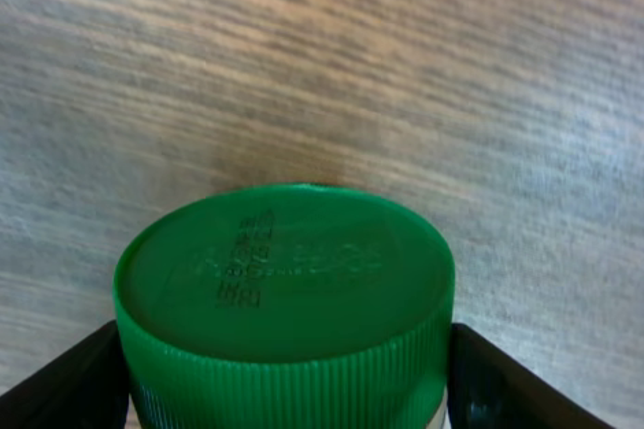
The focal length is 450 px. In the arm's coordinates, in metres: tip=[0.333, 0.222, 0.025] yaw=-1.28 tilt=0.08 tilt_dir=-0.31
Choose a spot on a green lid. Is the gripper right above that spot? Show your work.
Green lid: at (285, 284)
Going straight down, the gripper lands at: (284, 255)
Gap right in the image ≈ -0.001 m
Gap up in the image ≈ 0.019 m (measured parallel to the ground, though from here the point appears below the landing spot)
Image right, in the arm's axes = (cos(yaw), sin(yaw)) = (cos(-1.28), sin(-1.28)) = (0.287, -0.958)
Image up, in the arm's axes = (-sin(yaw), cos(yaw)) = (0.958, 0.287)
Move = gap right × image right + gap up × image up = -0.001 × (0.287, -0.958) + 0.019 × (0.958, 0.287) = (0.018, 0.006) m
New position = tip + move = (0.333, 0.222) + (0.018, 0.006) = (0.351, 0.228) m
Distance to move = √(0.018² + 0.006²) = 0.019 m
Lined up (within 0.02 m)? 0.019 < 0.02, so yes
